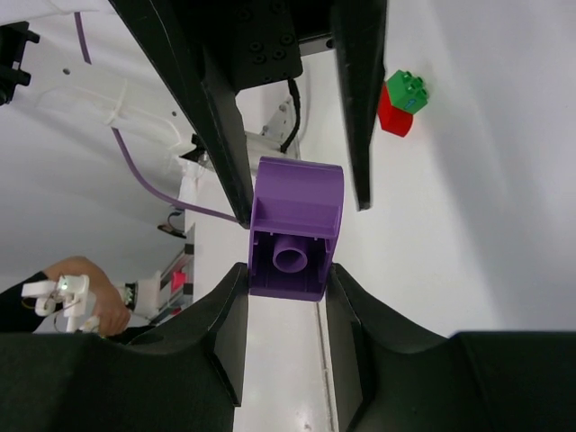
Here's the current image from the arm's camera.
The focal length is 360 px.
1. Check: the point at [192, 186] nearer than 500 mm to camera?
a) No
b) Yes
a)
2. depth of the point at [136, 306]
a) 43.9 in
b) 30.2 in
a)
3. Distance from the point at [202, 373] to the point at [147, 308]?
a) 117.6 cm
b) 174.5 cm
a)
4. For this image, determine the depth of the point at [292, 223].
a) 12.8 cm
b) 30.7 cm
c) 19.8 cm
a)
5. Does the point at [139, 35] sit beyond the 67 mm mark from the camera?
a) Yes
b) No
a)
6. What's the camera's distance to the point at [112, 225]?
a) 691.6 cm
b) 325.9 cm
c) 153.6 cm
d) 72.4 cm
c)
